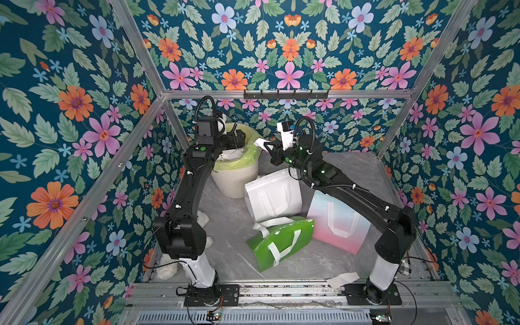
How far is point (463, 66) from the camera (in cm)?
72.0
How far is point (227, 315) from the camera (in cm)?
71.5
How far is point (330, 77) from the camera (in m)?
0.908
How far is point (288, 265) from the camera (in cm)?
82.5
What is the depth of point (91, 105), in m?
0.611
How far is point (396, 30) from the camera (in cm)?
76.5
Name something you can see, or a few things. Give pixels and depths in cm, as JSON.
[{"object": "green white tote bag", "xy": [277, 239], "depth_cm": 68.3}, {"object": "black hook rack", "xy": [246, 96], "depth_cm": 93.5}, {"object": "aluminium front base rail", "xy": [261, 297], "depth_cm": 76.4}, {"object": "white perforated cable tray", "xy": [227, 316], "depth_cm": 71.4}]
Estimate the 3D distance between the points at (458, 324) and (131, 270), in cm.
122.7
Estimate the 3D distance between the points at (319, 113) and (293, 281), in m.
0.808
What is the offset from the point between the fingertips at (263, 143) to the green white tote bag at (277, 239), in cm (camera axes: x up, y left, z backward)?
-33.9, -5.2, 3.9
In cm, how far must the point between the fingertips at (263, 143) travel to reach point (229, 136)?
12.4
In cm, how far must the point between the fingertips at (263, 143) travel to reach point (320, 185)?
26.9
